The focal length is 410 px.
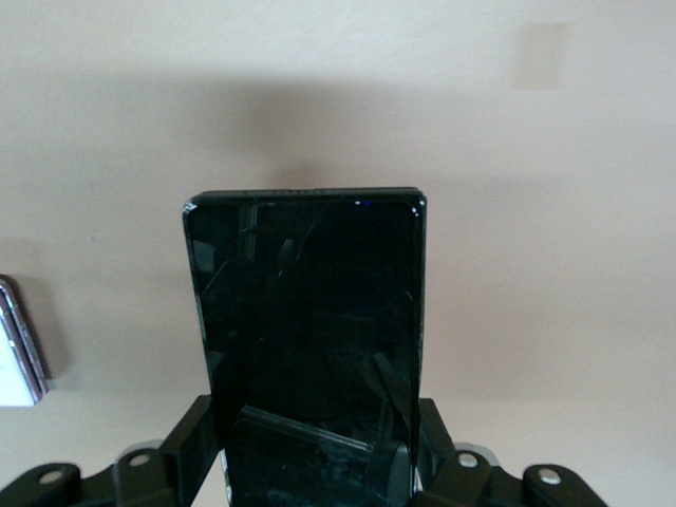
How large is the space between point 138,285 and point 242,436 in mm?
138

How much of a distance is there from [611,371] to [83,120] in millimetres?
373

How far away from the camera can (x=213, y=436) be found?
0.499 feet

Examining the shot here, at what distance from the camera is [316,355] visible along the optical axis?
0.430ft

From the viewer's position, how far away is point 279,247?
4.75 inches

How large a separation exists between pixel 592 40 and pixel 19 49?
26.8 centimetres

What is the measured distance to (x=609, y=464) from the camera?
0.349 metres

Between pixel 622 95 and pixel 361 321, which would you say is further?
pixel 622 95

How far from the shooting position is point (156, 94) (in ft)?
0.643

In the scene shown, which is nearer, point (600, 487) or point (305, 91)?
point (305, 91)

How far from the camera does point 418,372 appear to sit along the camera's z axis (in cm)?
13.2

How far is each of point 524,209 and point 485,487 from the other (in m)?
0.176

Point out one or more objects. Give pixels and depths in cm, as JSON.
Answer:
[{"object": "lavender flip phone", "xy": [19, 342], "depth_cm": 24.2}, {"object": "long black slab phone", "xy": [308, 329], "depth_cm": 12.8}]

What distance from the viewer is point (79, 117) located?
19.9 cm

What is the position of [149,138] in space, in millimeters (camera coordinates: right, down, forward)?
(-97, -60, 205)

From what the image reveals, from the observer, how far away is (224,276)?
126mm

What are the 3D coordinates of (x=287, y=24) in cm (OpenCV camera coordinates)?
(-2.5, -10.7, 18.6)

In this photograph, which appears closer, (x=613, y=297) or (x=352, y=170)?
(x=352, y=170)
